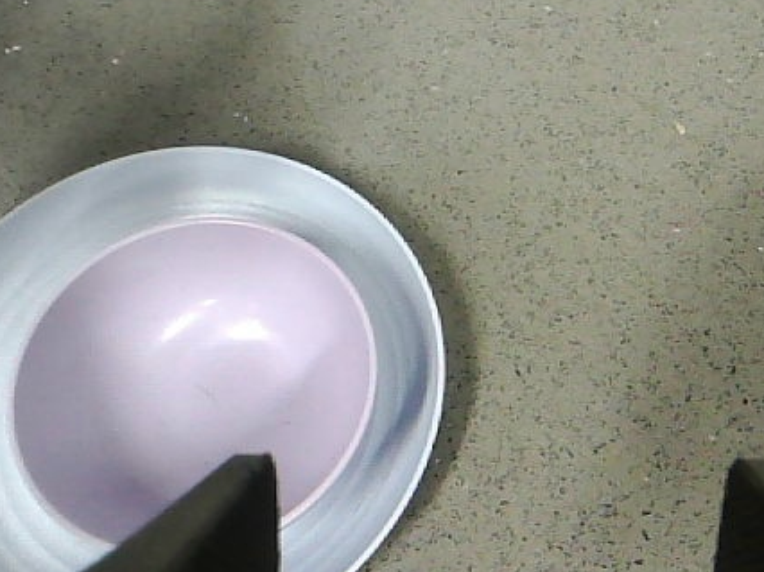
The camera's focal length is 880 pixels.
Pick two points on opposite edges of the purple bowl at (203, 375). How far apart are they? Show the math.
Real size ≈ 13.2 cm
Edges: (16, 395), (376, 357)
Size in pixels = √((376 - 16)² + (395 - 357)²) = 362 px
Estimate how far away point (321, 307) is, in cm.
37.1
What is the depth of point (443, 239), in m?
0.415
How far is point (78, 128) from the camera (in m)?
0.441
